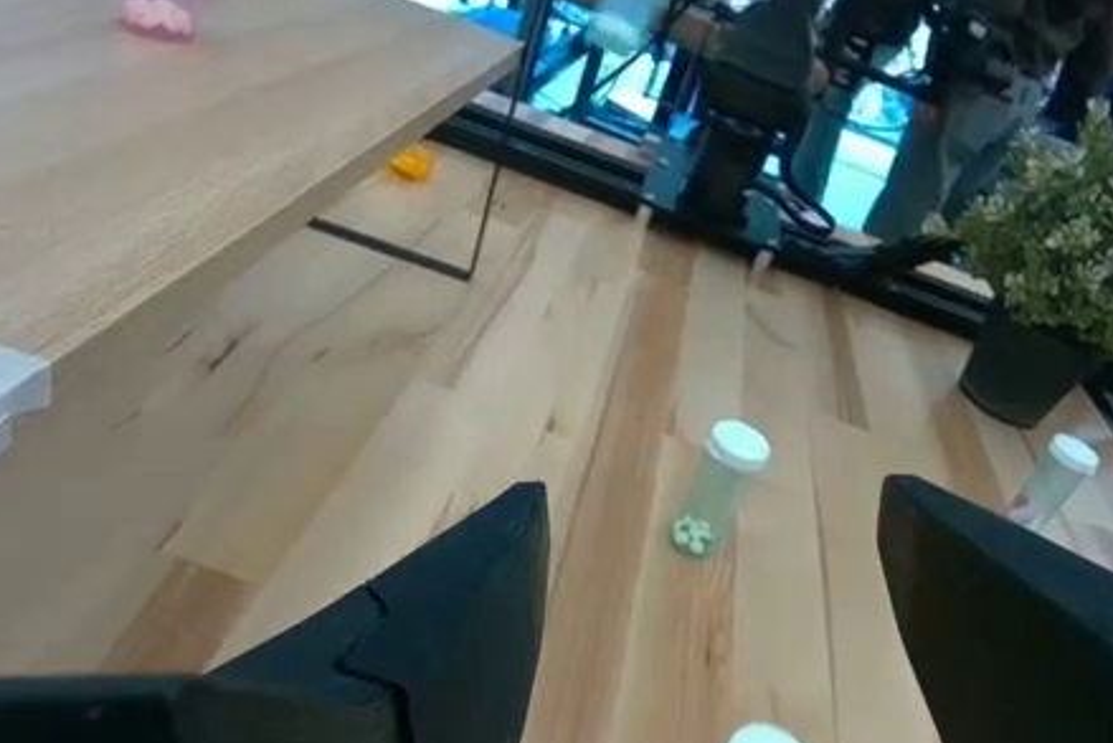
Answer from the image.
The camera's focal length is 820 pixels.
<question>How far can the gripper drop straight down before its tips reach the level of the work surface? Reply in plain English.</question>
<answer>I'd estimate 184 mm.</answer>
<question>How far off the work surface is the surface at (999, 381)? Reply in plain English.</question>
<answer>Its height is 30 mm.</answer>
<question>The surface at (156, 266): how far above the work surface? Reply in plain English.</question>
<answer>It's 149 mm up.</answer>
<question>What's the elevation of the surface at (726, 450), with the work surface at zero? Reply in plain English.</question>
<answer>Its height is 60 mm.</answer>
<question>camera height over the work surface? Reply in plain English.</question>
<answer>The camera is at 251 mm.</answer>
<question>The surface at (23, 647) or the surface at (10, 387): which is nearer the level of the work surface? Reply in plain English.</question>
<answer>It's the surface at (23, 647).</answer>
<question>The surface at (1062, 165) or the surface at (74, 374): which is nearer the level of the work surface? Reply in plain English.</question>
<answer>It's the surface at (74, 374).</answer>
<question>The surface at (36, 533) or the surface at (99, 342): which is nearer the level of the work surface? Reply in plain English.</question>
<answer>The surface at (36, 533) is lower.</answer>
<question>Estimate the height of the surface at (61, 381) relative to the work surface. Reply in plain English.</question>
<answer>It's 145 mm up.</answer>
